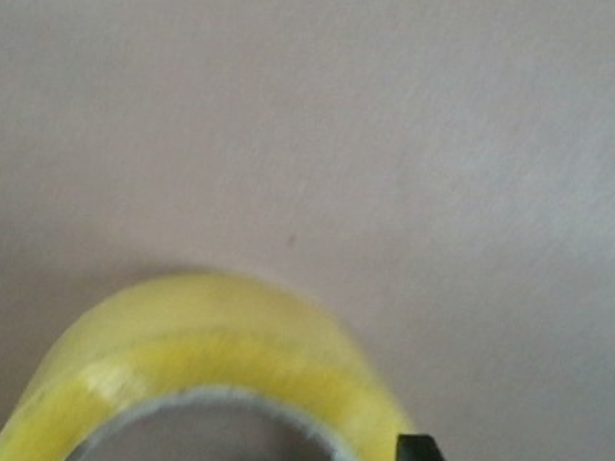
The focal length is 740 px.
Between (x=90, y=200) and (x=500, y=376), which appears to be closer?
(x=90, y=200)

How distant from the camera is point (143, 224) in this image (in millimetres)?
200

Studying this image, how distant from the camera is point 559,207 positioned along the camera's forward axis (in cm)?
21.7

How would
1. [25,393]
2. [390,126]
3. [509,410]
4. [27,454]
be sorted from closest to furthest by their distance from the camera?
[27,454] < [25,393] < [390,126] < [509,410]

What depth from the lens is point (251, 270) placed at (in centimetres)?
20.7

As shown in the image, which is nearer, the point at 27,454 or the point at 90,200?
the point at 27,454

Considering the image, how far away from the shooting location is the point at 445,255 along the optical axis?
214mm

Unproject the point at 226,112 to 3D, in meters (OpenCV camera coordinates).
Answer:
(-0.022, -0.032, 0.198)

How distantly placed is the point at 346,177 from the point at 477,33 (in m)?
0.05

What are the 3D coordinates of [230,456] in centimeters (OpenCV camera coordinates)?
(-2.3, 6.6, 21.6)

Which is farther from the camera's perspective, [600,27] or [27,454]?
[600,27]

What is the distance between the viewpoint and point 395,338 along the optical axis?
0.711 feet

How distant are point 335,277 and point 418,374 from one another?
0.127 ft

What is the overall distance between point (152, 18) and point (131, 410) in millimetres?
101

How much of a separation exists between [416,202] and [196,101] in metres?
0.07

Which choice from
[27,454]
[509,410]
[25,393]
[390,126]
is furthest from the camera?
[509,410]

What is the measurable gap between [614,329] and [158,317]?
0.450 feet

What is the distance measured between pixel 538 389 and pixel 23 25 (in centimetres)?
17.9

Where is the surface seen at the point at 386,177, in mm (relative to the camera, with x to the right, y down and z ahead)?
(22, -15, 208)

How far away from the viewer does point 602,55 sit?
21.1 centimetres

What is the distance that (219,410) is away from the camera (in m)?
0.21

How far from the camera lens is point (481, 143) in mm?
210

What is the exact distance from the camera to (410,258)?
21.3cm
